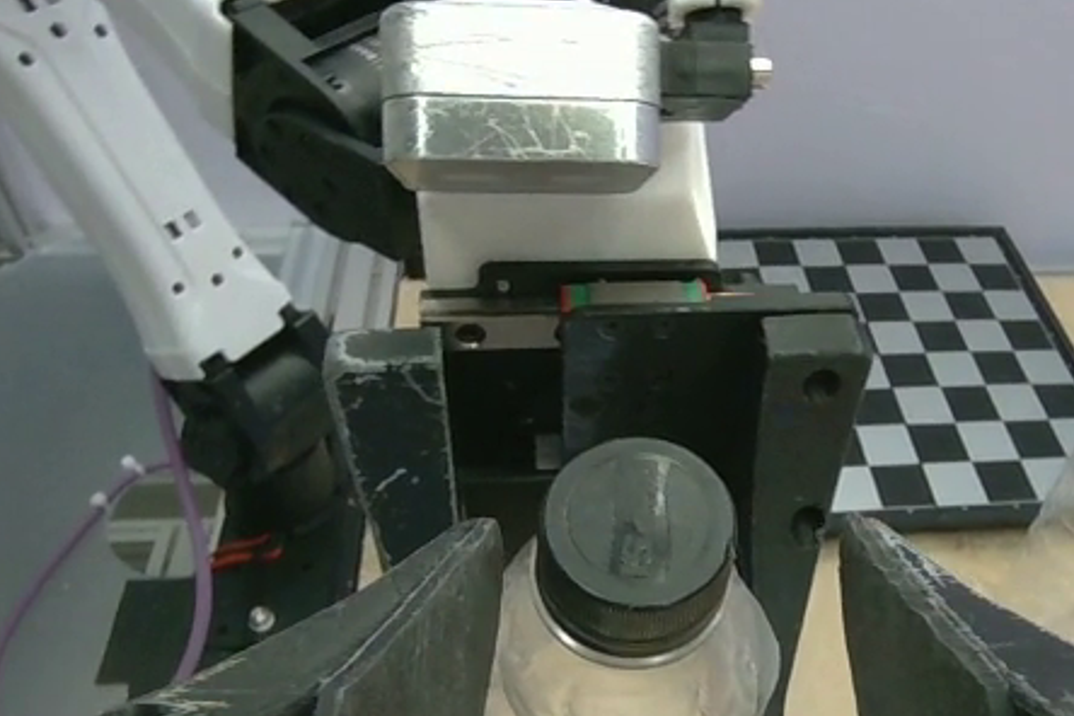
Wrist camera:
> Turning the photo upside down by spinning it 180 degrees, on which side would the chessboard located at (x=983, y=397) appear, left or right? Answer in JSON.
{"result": "left"}
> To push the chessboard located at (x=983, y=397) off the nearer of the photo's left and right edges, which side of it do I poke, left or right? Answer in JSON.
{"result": "left"}
